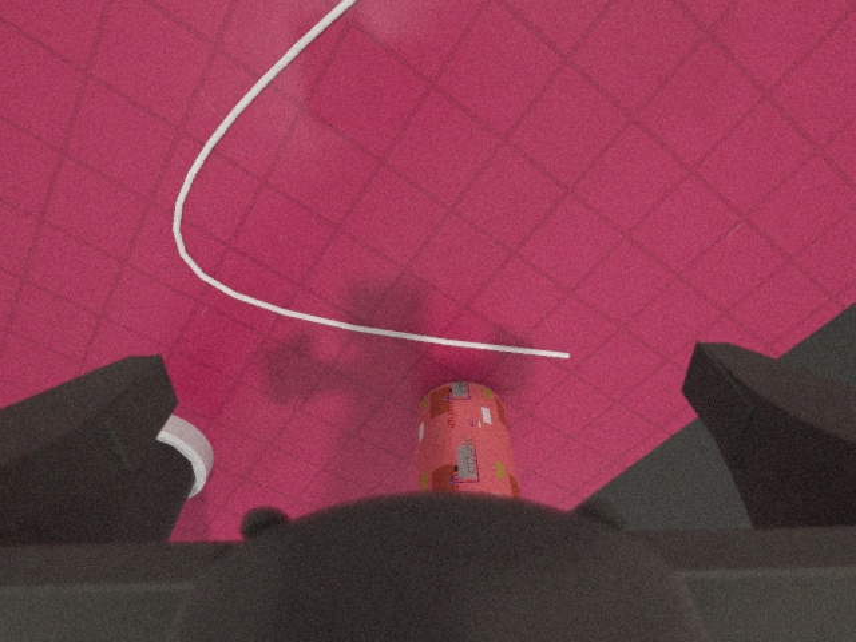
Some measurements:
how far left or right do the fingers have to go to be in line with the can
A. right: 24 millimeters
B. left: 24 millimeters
A
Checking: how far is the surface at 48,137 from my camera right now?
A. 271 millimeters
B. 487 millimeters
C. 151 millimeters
A
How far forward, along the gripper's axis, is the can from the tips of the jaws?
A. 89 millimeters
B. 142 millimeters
B
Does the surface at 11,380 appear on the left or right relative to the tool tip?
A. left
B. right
A
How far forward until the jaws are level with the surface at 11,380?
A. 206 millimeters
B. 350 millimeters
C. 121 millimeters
A
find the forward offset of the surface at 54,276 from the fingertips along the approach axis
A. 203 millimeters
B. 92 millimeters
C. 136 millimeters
A
